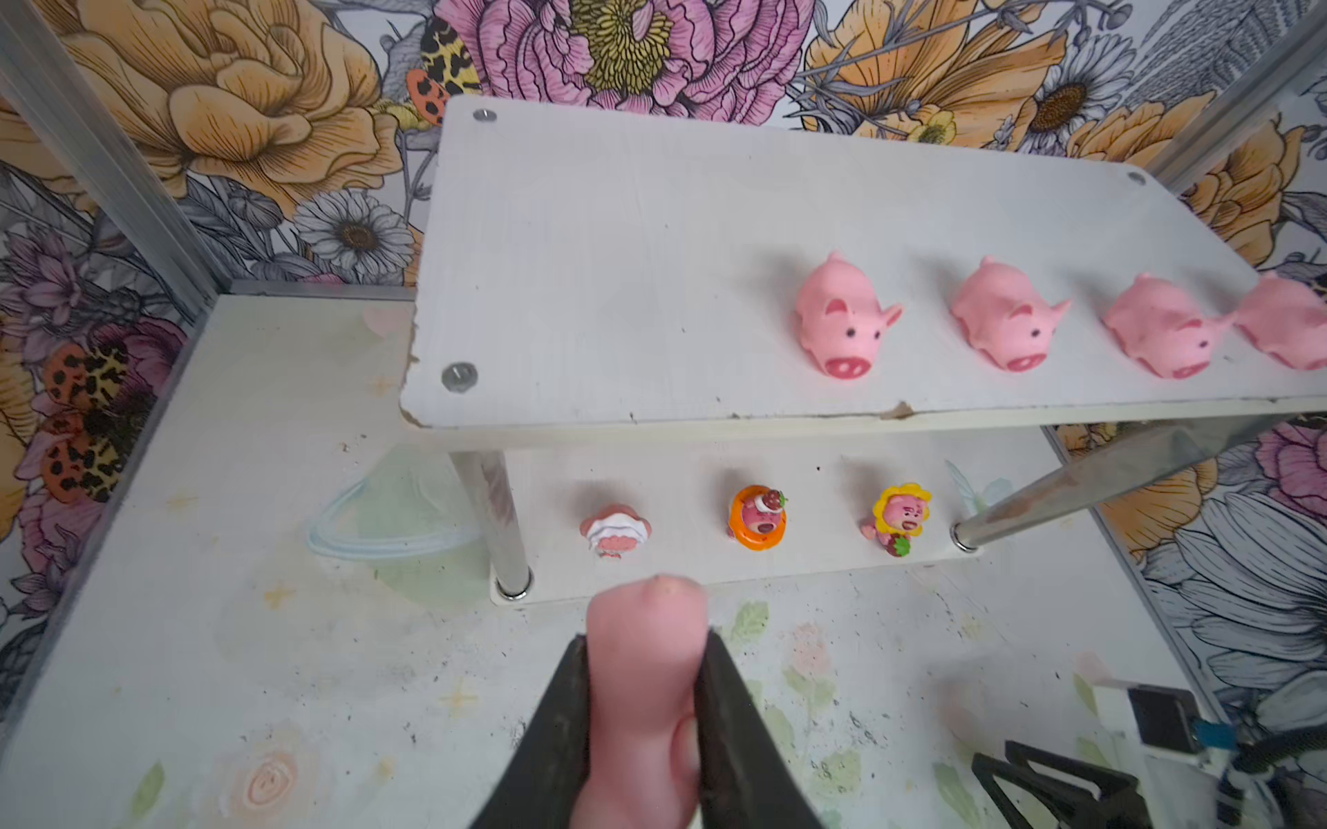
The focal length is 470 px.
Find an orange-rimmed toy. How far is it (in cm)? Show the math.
Position in the image: (757, 505)
Edge pixels: (752, 549), (764, 486)
Size in the image = sqrt((764 - 752)^2 + (549 - 486)^2) = 64 px
True size ≈ 5.5 cm
Distance from the camera = focal length * true size / size in the image = 470 * 5.5 / 64 = 40.4 cm
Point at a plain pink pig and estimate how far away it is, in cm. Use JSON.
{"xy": [1168, 338], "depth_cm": 21.8}
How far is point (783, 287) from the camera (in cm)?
21.7
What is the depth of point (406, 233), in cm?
57.9
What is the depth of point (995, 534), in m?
0.454
